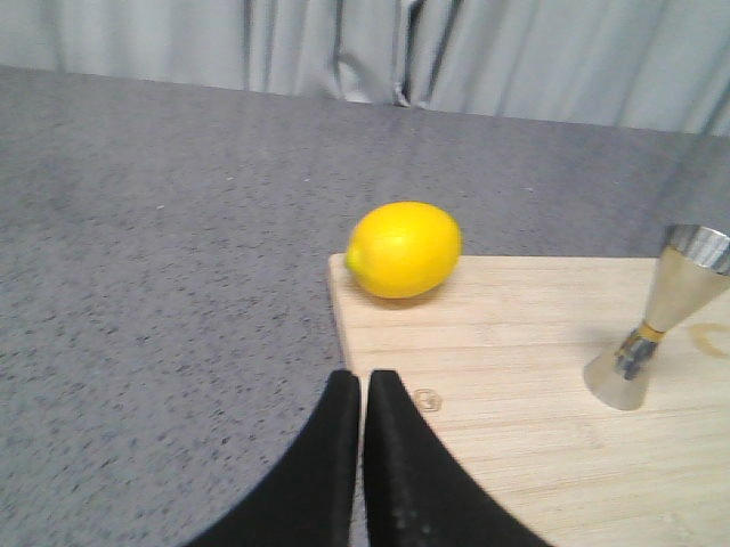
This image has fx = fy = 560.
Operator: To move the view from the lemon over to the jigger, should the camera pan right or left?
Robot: right
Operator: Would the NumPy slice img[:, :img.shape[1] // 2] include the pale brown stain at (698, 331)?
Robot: no
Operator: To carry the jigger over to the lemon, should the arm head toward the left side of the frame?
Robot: yes
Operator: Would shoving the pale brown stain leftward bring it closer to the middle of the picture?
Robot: yes
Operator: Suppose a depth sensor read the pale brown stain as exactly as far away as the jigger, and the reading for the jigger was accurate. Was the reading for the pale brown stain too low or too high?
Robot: too low
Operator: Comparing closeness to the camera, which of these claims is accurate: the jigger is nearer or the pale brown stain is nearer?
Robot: the jigger is nearer
